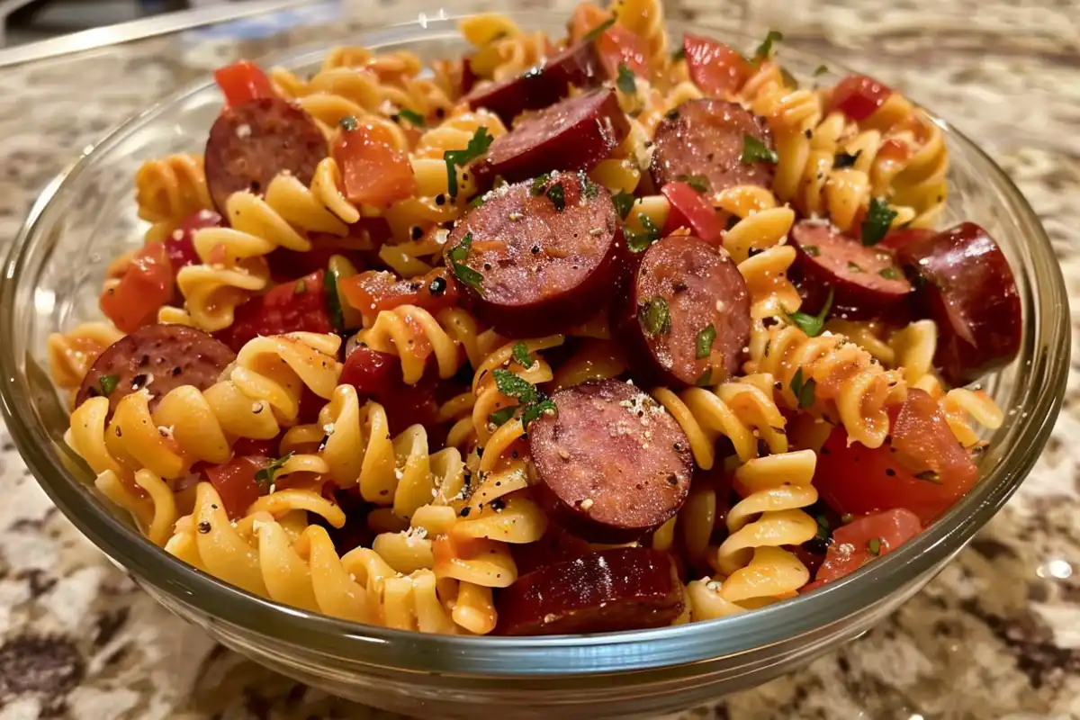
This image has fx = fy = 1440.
Depth to the diced tomato at 897,465, please. Measure in cm. Just the number.
Answer:
26.9
In the actual world, the diced tomato at 897,465 is how far from the sliced sausage at 593,595? Measure in cm. Just the number.
Answer:
6.8
Find the depth of the sliced sausage at 593,595. Measure in cm. Just the number.
Answer:
23.9
what is distance of the surface at 922,335 to the camera
Measure in cm. Just the number.
Answer:
29.4
Please estimate how far the surface at 49,565 lies from the surface at 922,335. Measure in cm. Just the number.
Answer:
19.4
Camera-to-chopped parsley at 464,157 range? Measure in cm. Just the number.
Answer:
29.6
